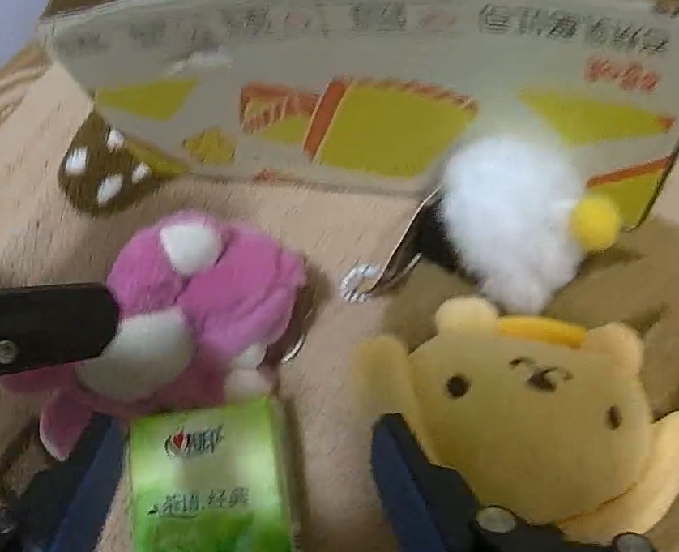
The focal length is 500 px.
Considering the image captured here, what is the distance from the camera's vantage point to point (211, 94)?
0.178 m

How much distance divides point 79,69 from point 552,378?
0.204 meters

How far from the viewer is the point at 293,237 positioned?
21.3 centimetres

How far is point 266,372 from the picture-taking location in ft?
0.602

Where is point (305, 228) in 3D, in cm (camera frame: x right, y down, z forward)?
(-1.5, -2.0, 21.3)

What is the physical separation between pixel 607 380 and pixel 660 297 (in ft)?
0.228

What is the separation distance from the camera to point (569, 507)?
116mm

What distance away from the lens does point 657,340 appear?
0.531 feet

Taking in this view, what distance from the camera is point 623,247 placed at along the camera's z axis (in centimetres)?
18.2

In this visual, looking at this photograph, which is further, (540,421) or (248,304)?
(248,304)

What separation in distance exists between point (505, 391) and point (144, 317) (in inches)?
4.36

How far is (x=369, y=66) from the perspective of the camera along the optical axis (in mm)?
149

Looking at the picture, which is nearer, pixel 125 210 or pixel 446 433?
pixel 446 433

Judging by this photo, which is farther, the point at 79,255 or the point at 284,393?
the point at 79,255

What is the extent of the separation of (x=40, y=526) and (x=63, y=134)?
293mm

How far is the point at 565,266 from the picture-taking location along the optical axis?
0.148 m

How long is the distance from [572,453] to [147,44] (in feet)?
0.612

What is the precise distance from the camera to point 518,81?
5.46 inches

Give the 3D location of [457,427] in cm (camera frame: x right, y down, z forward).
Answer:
(3.2, 3.9, 12.4)

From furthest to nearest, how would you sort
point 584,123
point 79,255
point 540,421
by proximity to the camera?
point 79,255 → point 584,123 → point 540,421

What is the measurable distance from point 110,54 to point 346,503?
185 millimetres

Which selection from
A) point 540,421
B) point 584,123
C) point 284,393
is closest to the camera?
point 540,421

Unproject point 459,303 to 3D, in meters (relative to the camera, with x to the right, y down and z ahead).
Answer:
(0.037, 0.008, 0.153)
